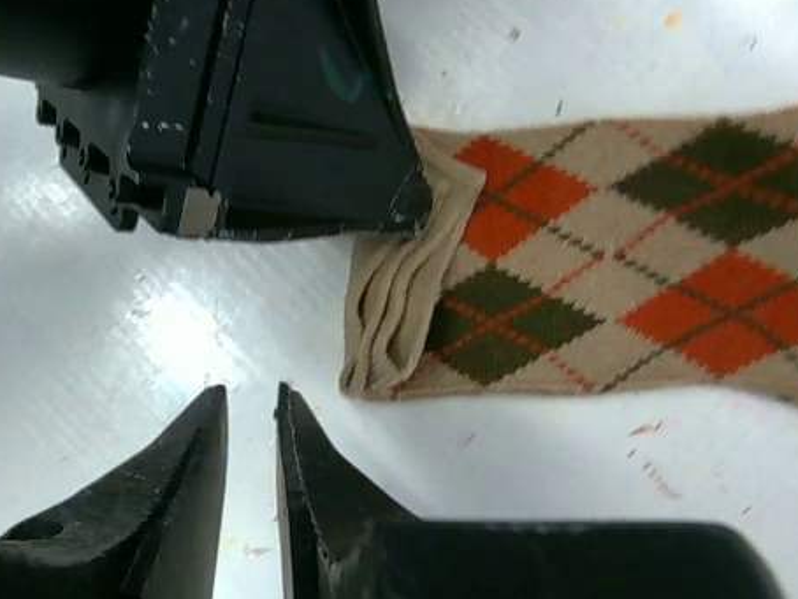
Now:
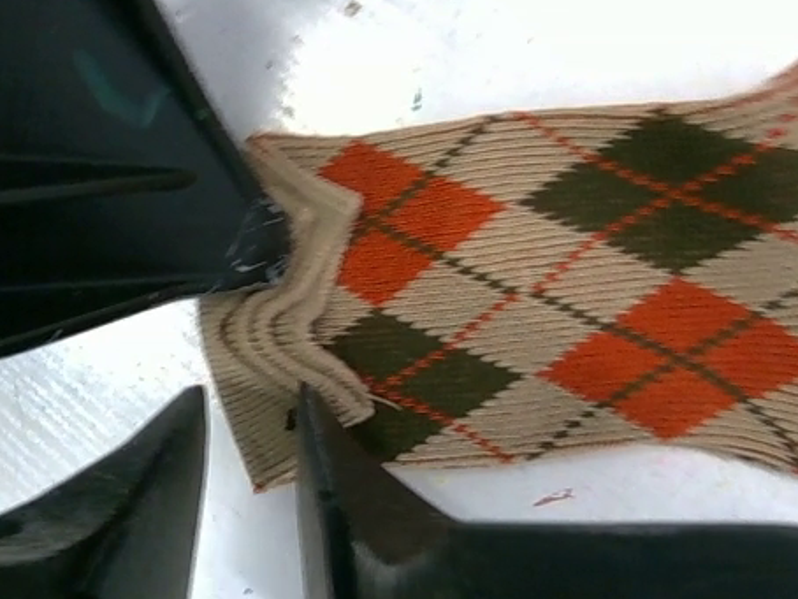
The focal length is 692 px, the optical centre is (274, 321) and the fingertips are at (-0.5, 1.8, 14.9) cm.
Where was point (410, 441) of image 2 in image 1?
[513, 365]
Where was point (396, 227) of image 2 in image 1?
[511, 200]
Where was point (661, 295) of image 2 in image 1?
[719, 263]
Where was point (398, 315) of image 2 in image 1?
[508, 269]
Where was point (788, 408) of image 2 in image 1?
out of view
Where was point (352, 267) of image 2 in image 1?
[474, 230]
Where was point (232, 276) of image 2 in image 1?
[391, 223]
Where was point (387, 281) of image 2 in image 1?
[501, 242]
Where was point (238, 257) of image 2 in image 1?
[396, 208]
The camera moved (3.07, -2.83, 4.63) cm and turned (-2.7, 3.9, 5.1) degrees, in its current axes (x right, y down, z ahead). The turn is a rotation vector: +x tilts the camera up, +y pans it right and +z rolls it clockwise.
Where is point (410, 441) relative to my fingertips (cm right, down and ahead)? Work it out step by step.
In image 1: (513, 365)
Lens distortion: small
Corrected for the turn = (513, 365) rotated by (2.7, -3.9, -5.1) degrees = (463, 313)
Shift in y = 313 - 441 = -128 px
Pixels from centre = 313 - 321 = -8 px
Depth = (focal length × move down - pixels from centre × move ahead) / shift = (692 × (-2.83) - (-8) × 4.63) / (-128) = (-1958.36 - (-37.04)) / (-128) = -1921.32 / (-128) = 15.0 cm
Right of the camera = (x - centre x) × depth / focal length = (410 - 274) × 15.0 / 692 = 2.9 cm
Down from the camera = (y - centre y) × depth / focal length = (441 - 321) × 15.0 / 692 = 2.6 cm
Offset = (right, down, depth) - fingertips = (2.9, 2.6, 15.0) - (-0.5, 1.8, 14.9) = (3.4, 0.8, 0.1) cm
Between the fingers? maybe
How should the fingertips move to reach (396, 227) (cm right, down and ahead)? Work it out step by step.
In image 1: (511, 200)
Lens distortion: small
Corrected for the turn = (511, 200) rotated by (2.7, -3.9, -5.1) degrees = (449, 151)
Shift in y = 151 - 227 = -76 px
Pixels from centre = 151 - 321 = -170 px
Depth = (focal length × move down - pixels from centre × move ahead) / shift = (692 × (-2.83) - (-170) × 4.63) / (-76) = (-1958.36 - (-787.1)) / (-76) = -1171.26 / (-76) = 15.4 cm
Right of the camera = (x - centre x) × depth / focal length = (396 - 274) × 15.4 / 692 = 2.7 cm
Down from the camera = (y - centre y) × depth / focal length = (227 - 321) × 15.4 / 692 = -2.1 cm
Offset = (right, down, depth) - fingertips = (2.7, -2.1, 15.4) - (-0.5, 1.8, 14.9) = (3.2, -3.9, 0.5) cm
Between the fingers? no
